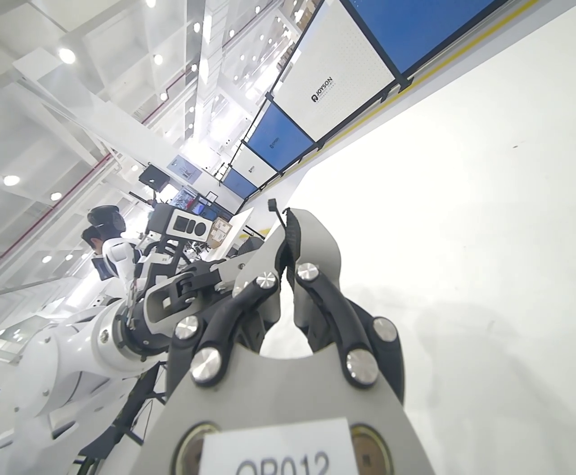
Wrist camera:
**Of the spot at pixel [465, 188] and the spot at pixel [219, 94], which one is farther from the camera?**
The spot at pixel [219, 94] is the farther one.

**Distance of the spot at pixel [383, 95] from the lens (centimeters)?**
About 218 cm from the camera.

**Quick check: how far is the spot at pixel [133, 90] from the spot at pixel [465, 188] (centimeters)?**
Estimated: 664 cm.

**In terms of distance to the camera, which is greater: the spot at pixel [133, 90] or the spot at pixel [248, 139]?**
Looks like the spot at pixel [133, 90].

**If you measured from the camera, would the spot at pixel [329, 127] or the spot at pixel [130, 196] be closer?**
I'd say the spot at pixel [329, 127].

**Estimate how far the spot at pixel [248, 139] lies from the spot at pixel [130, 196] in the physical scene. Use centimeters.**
Around 397 cm.

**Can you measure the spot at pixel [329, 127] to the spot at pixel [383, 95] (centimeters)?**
Straight line: 75 cm.

